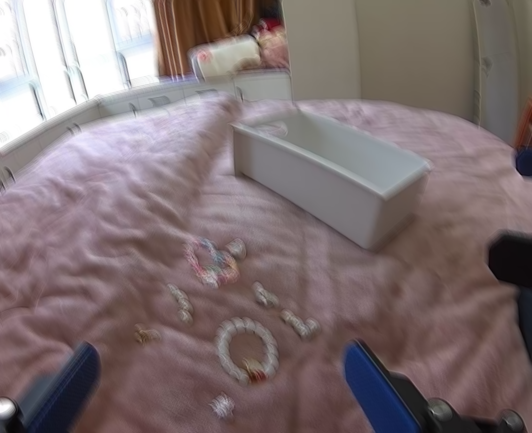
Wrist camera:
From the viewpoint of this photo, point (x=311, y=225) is 454 millimetres away.
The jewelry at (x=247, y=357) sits 269 millimetres from the camera.
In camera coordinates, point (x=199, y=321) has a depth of 294 millimetres.
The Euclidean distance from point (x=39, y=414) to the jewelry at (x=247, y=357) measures 238 millimetres.
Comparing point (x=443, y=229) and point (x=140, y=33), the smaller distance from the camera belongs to point (x=443, y=229).
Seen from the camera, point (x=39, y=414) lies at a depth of 50 millimetres.
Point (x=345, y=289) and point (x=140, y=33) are 2960 millimetres apart.
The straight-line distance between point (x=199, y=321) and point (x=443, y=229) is 409 millimetres.
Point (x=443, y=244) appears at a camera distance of 418 millimetres.
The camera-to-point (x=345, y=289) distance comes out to 344 millimetres.
